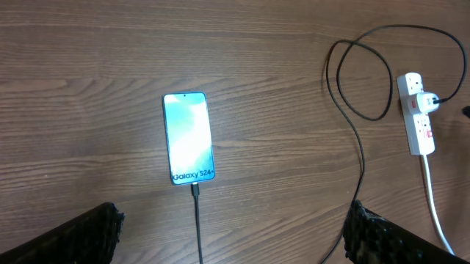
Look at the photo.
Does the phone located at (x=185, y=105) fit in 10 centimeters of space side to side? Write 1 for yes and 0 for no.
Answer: 1
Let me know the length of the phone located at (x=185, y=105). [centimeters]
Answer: About 16 centimeters
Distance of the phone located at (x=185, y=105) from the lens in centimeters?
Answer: About 42 centimeters
